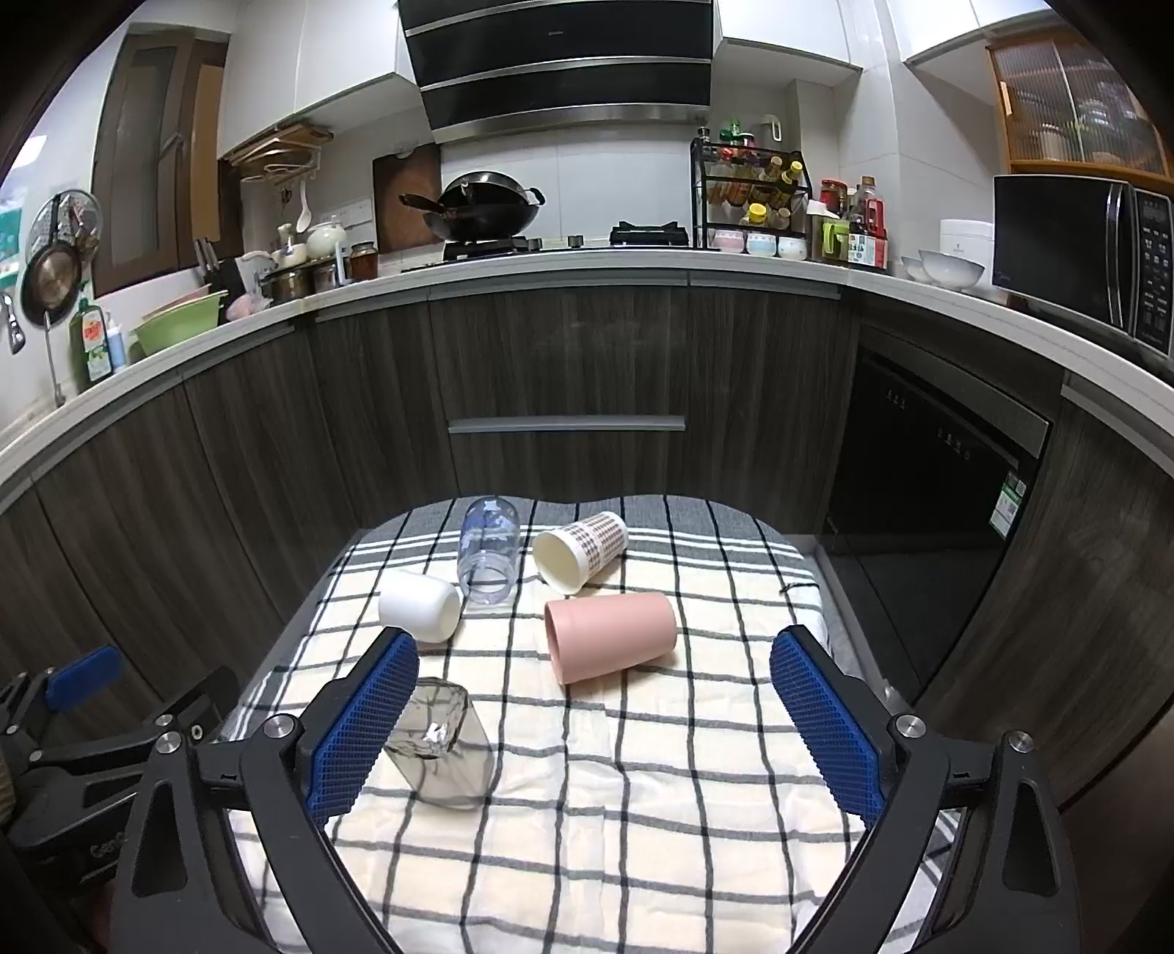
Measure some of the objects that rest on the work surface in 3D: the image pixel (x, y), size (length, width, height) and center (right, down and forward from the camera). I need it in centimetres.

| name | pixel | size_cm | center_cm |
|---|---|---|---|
| pink cup | [593, 636] | [10.8, 4.8, 7.0] | [2.1, 14.2, 36.6] |

